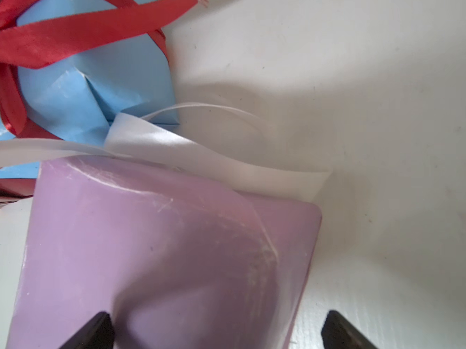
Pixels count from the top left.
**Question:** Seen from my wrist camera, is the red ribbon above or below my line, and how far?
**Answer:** Approximately 9.6 cm up.

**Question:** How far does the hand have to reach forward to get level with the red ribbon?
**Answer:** The red ribbon: 7.1 cm.

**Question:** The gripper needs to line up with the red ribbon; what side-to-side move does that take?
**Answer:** That's 10.5 cm left.

